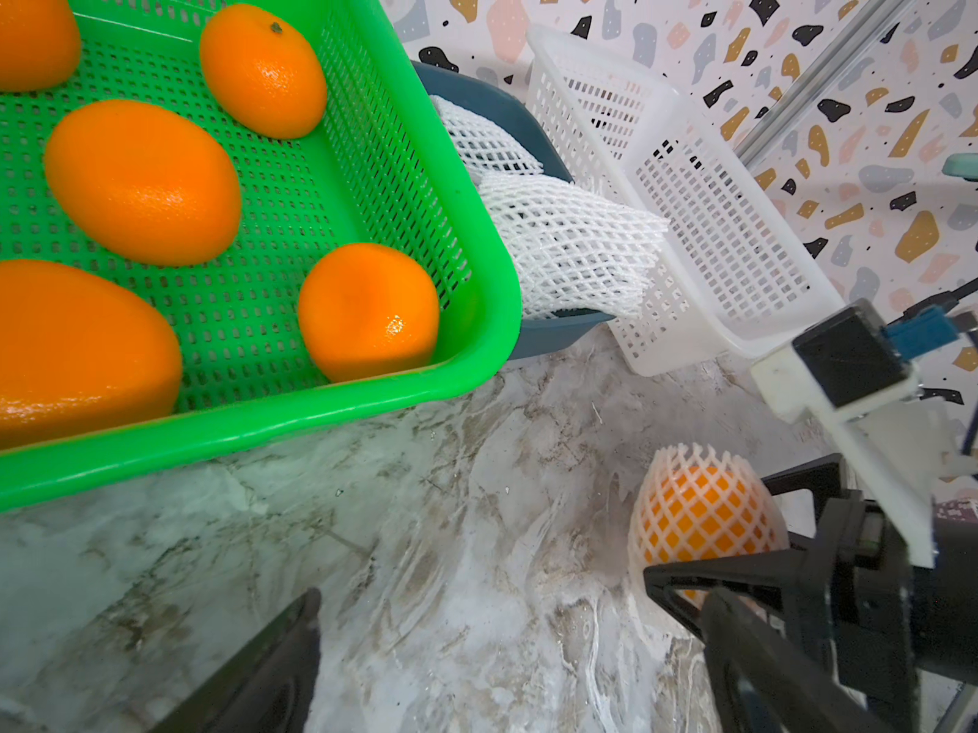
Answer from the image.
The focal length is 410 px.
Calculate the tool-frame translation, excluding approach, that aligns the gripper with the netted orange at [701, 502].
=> right: 9.8 centimeters and down: 5.9 centimeters
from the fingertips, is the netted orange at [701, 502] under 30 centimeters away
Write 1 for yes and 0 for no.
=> 1
